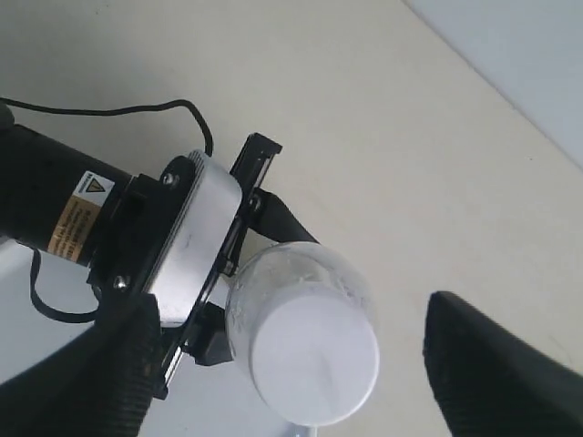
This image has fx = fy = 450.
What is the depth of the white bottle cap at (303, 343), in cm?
13.3
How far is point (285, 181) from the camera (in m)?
0.385
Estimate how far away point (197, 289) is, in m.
0.189
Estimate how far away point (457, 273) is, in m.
0.383
